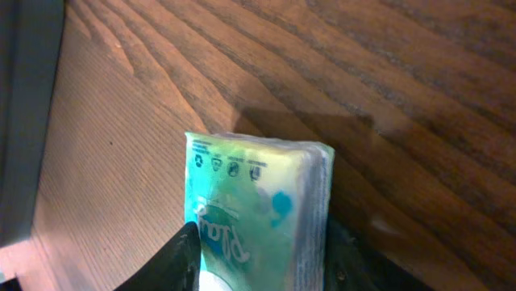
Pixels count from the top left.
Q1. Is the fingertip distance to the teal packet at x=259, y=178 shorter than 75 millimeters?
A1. yes

